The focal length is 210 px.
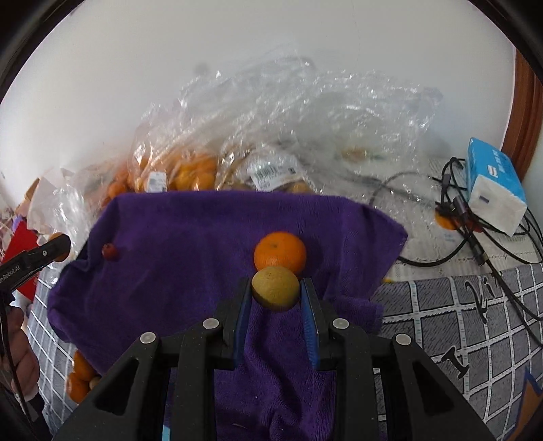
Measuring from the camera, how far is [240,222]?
20.4cm

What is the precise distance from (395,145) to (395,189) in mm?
55

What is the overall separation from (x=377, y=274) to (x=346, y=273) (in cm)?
4.5

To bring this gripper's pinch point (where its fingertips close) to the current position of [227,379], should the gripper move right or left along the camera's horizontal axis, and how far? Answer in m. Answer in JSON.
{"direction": "left", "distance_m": 0.035}

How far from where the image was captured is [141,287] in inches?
7.06

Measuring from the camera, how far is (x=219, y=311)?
0.086 meters

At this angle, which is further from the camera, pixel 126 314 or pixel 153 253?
pixel 153 253

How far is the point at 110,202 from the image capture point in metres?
0.243

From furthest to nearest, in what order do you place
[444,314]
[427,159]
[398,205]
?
[427,159]
[398,205]
[444,314]

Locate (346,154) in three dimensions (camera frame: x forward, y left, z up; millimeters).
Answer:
(225, -83, 90)

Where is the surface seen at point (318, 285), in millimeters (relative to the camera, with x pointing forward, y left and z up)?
(159, -33, -43)

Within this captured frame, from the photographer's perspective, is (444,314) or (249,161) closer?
(444,314)

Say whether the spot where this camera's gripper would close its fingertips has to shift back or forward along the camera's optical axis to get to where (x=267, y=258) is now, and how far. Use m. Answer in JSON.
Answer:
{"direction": "forward", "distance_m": 0.025}

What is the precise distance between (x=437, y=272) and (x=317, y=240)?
11.8cm

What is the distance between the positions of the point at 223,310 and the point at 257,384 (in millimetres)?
76

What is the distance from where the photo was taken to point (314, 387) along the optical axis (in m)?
0.106

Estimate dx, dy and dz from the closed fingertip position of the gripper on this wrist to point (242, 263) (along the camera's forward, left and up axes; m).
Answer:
(0.053, 0.030, 0.008)

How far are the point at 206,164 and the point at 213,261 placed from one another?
0.143 meters

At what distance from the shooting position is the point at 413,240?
172 mm

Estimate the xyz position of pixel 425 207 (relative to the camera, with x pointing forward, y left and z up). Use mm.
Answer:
(190, -166, 26)

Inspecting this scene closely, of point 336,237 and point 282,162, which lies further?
point 282,162

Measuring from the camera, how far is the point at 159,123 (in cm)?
24.8

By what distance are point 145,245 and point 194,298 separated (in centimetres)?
10.9

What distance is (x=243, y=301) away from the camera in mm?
95

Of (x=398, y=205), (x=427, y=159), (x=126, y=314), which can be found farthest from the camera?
(x=427, y=159)

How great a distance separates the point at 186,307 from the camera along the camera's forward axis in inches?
6.38

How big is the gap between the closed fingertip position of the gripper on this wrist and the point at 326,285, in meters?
0.047
